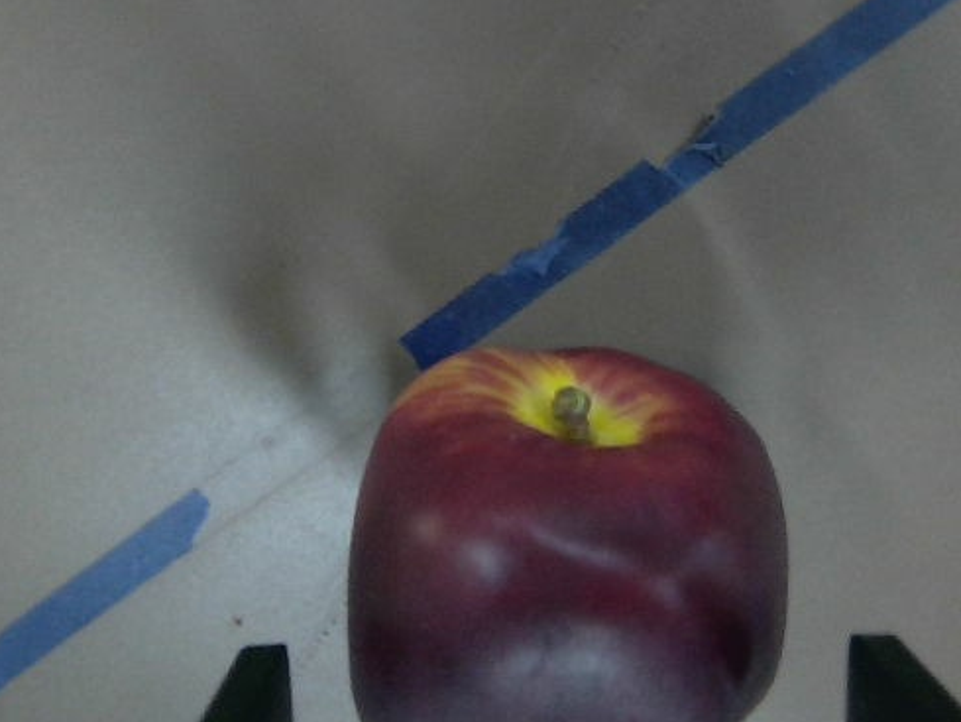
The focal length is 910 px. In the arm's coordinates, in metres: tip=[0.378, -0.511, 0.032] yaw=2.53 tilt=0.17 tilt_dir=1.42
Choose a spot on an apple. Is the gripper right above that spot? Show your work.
Apple: pixel (566, 575)
Where the gripper would land: (564, 666)
Error right in the image ~ -0.003 m
Error up in the image ~ 0.031 m
Image right, in the arm's axes = (cos(yaw), sin(yaw)) = (cos(2.53), sin(2.53)) = (-0.819, 0.574)
Image up, in the arm's axes = (-sin(yaw), cos(yaw)) = (-0.574, -0.819)
Move = error right * image right + error up * image up = -0.003 * (-0.819, 0.574) + 0.031 * (-0.574, -0.819) = (-0.015, -0.027) m
Goal = tip + move = (0.378, -0.511) + (-0.015, -0.027) = (0.363, -0.538) m
Length of the move = sqrt((-0.015)**2 + (-0.027)**2) = 0.031 m
Lined up (within 0.02 m)? 0.031 >= 0.02, so no
